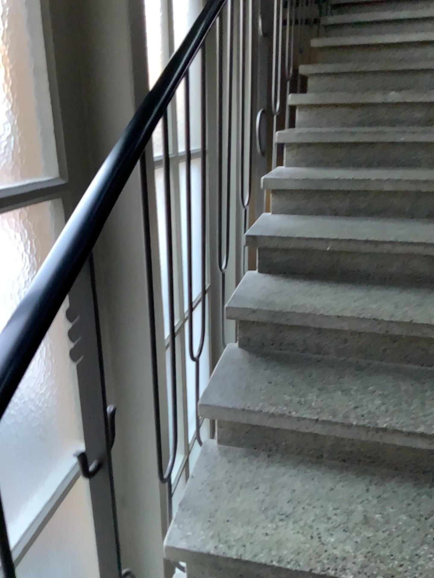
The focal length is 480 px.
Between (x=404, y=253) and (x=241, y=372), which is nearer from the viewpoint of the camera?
(x=241, y=372)

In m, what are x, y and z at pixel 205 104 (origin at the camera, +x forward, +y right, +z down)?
(1.30, -0.03, -0.49)

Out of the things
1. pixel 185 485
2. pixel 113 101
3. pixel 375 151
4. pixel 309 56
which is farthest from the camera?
pixel 309 56

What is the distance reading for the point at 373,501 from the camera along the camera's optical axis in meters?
1.16

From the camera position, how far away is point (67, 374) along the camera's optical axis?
5.35ft

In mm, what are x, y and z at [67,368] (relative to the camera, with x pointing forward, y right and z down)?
(1625, -506, 292)

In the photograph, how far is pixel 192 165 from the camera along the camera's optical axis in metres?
1.21

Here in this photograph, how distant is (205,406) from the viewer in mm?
1339

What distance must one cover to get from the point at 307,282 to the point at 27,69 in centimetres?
113

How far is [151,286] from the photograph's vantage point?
152cm

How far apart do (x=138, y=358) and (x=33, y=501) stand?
530mm

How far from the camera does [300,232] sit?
177cm

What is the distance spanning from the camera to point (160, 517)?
1809mm

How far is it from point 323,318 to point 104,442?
916 mm

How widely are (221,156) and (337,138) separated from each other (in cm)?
92

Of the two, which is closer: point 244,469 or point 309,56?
point 244,469

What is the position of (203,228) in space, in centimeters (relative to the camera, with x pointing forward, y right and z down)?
(143, -4, -16)

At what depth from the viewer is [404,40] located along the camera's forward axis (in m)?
2.83

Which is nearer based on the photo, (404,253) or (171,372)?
(171,372)

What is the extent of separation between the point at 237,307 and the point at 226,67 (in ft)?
2.45

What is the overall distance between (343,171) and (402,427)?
46.0 inches

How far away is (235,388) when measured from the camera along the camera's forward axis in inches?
54.0

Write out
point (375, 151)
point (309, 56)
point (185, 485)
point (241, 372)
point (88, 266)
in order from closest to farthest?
point (88, 266)
point (185, 485)
point (241, 372)
point (375, 151)
point (309, 56)
